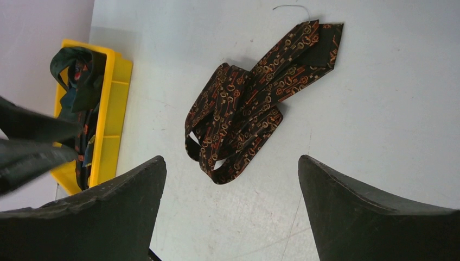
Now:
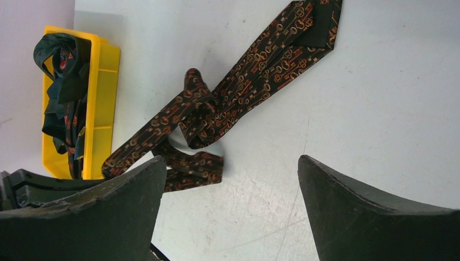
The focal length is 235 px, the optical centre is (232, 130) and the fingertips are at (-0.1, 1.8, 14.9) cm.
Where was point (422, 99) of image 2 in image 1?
[417, 117]
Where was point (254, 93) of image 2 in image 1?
[255, 105]
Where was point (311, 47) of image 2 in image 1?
[313, 66]
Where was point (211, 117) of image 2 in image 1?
[217, 128]
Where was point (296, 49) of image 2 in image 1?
[300, 67]
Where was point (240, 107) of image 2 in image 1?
[243, 119]
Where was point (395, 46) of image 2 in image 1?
[390, 68]
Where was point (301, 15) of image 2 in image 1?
[308, 32]
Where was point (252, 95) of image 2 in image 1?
[254, 106]
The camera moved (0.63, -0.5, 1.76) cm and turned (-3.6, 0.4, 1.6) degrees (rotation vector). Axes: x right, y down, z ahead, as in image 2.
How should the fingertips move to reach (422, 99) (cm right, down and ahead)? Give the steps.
In image 1: (417, 117)
Lens distortion: small
Corrected for the turn = (417, 117) rotated by (3.6, -0.4, -1.6) degrees = (415, 97)
Parallax in x = 415 - 422 = -7 px, too small to triangulate
Depth by eye ≈ 22.3 cm
Right of the camera ≈ 18.4 cm
Down from the camera ≈ -3.0 cm
Offset = (right, down, depth) - fingertips = (18.4, -3.0, 22.3) - (-0.1, 1.8, 14.9) = (18.5, -4.8, 7.4) cm
Between the fingers? no
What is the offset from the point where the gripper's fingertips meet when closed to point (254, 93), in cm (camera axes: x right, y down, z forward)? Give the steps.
In image 1: (255, 105)
Lens distortion: small
Corrected for the turn = (255, 105) rotated by (3.6, -0.4, -1.6) degrees = (253, 89)
Parallax in y = 89 - 93 = -4 px, too small to triangulate
Depth by eye ≈ 31.2 cm
Right of the camera = (x - centre x) × depth / focal length = (254 - 232) × 31.2 / 235 = 2.9 cm
Down from the camera = (y - centre y) × depth / focal length = (93 - 130) × 31.2 / 235 = -4.9 cm
Offset = (right, down, depth) - fingertips = (2.9, -4.9, 31.2) - (-0.1, 1.8, 14.9) = (3.0, -6.7, 16.3) cm
Between the fingers? no
